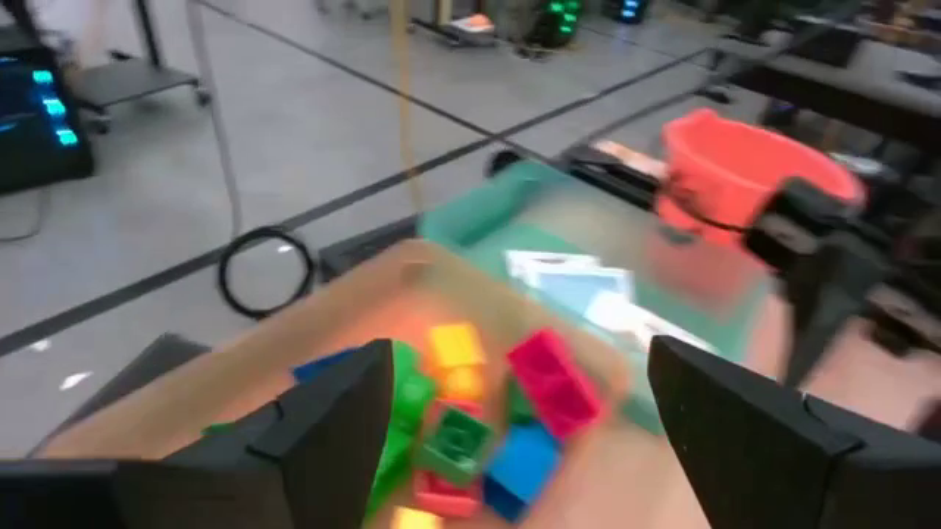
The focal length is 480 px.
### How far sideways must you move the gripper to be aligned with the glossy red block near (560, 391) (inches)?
From here, 1.6 in right.

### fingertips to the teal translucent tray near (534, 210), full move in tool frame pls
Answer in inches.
It's 2.1 in right, 2.5 in down and 16.5 in forward.

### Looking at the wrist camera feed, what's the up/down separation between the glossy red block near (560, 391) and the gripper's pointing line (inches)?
Around 4.4 in down, I think.

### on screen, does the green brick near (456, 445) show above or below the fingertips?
In the photo, the green brick near (456, 445) is below the fingertips.

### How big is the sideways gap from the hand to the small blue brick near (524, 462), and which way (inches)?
About 0.7 in right, I think.

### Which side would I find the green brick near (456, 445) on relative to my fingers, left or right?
Looks like left.

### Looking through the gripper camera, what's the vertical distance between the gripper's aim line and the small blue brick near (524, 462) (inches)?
Should be 5.4 in down.

